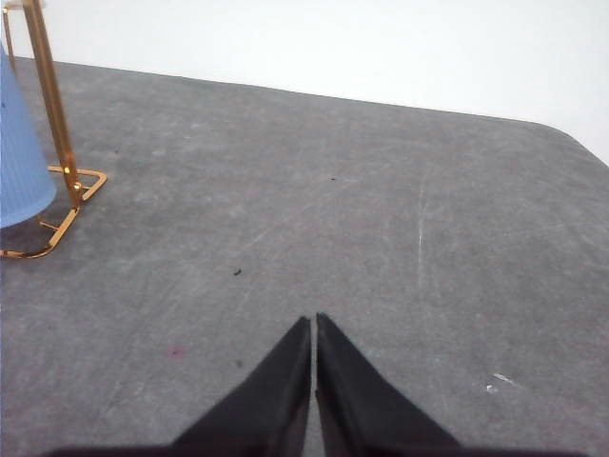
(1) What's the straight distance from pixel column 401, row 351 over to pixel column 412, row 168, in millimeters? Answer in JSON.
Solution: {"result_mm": 283}
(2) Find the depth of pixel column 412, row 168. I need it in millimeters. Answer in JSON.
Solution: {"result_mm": 505}
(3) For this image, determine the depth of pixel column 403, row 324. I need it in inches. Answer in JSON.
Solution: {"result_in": 11.5}
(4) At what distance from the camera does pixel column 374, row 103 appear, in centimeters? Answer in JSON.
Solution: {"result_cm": 69.7}
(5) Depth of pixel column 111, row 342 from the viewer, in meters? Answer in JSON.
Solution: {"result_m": 0.250}
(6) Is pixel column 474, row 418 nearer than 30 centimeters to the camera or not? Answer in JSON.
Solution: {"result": true}
